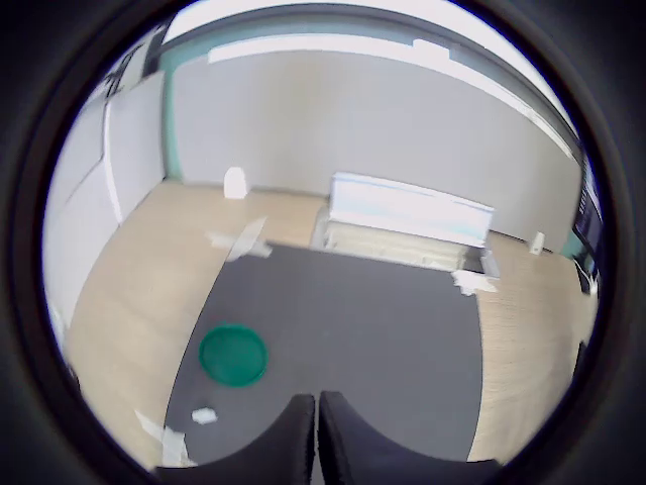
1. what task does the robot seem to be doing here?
It looks like a tabletop pick-and-place setup, perhaps putting the small white object in the round green dish.
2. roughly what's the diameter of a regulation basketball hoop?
About 45 cm (18 inches)
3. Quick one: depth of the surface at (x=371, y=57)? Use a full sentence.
In this image, the depth of the surface at (x=371, y=57) is roughly 0.320 meters.
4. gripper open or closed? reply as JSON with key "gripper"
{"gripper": "closed"}
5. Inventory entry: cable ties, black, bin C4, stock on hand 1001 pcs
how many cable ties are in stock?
1001 pcs
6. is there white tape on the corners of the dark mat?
Yes, white tape is stuck at the mat's corners.
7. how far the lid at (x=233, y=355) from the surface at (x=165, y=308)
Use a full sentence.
The Euclidean distance from the lid at (x=233, y=355) to the surface at (x=165, y=308) measures 0.132 meters.
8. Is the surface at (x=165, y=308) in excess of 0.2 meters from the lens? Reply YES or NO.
YES
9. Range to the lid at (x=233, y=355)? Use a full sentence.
The camera is separated from the lid at (x=233, y=355) by 0.300 meters.
